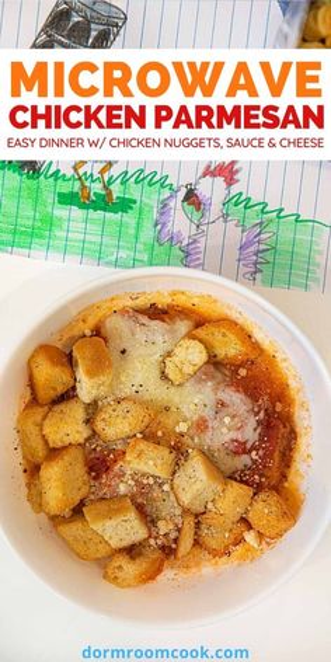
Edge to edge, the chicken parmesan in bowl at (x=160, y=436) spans 4.4 in.
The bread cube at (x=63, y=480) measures 0.8 in across.
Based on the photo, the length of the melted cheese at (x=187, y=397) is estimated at 3.1 in.
